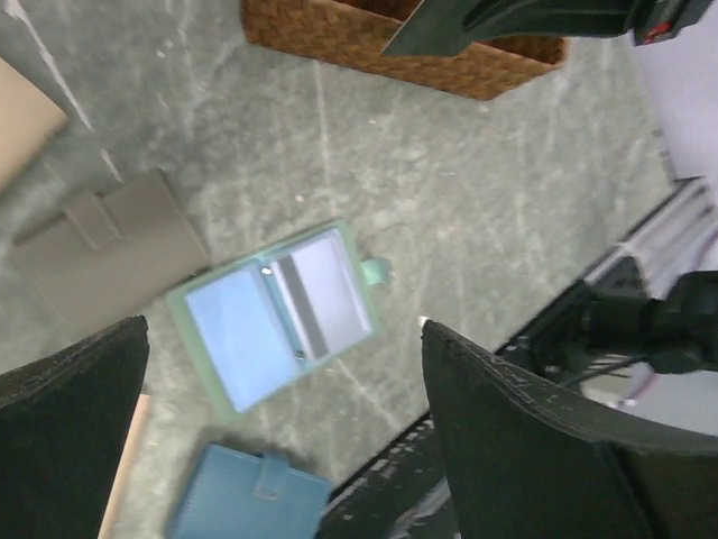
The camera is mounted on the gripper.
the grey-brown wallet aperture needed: 10.0 centimetres.
